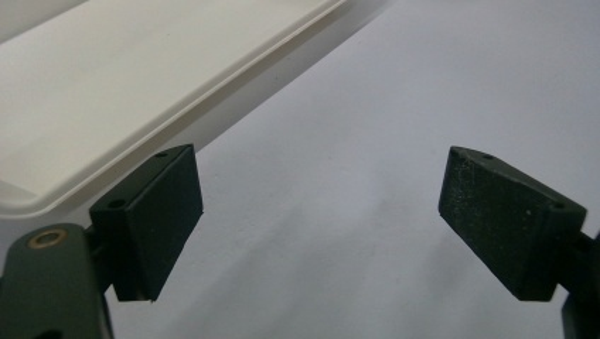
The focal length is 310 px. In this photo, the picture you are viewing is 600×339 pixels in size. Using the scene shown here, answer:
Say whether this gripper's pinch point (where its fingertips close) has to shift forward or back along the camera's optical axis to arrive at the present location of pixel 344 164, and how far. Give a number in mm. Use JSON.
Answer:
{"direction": "forward", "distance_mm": 41}

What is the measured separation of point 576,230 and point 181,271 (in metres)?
0.132

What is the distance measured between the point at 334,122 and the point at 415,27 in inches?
3.87

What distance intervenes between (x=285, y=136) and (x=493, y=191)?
10.5 cm

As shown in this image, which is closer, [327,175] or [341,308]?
[341,308]

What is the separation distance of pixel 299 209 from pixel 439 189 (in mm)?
65

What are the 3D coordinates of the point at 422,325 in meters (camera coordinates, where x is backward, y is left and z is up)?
(-0.113, -0.045, -0.058)

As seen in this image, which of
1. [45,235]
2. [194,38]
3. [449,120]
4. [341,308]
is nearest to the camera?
[45,235]

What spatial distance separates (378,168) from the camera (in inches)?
5.89

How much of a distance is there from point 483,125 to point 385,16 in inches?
4.18

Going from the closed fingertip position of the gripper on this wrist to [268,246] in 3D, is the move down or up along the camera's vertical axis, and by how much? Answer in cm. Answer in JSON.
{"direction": "down", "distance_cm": 3.1}

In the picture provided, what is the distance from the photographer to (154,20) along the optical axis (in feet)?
0.760

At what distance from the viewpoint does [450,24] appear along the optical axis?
20.4cm

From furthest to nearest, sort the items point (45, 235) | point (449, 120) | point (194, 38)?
1. point (194, 38)
2. point (449, 120)
3. point (45, 235)

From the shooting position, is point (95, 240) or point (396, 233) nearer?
point (95, 240)

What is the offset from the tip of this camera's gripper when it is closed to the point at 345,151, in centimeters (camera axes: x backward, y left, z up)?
(-4.5, -1.3, 1.1)

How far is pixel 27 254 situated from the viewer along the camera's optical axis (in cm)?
6.1

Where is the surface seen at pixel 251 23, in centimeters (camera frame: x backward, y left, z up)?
(-21.9, 3.5, 10.5)

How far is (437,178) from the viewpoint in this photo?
14.5cm

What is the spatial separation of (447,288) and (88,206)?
0.167m

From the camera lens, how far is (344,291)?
122mm

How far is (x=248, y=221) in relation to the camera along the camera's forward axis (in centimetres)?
14.1

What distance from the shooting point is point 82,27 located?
234 millimetres

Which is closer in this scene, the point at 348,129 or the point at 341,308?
the point at 341,308

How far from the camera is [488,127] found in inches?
6.20

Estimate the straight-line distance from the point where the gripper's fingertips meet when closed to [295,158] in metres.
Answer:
0.047

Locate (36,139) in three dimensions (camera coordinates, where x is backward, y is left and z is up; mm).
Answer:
(-177, 153, 18)
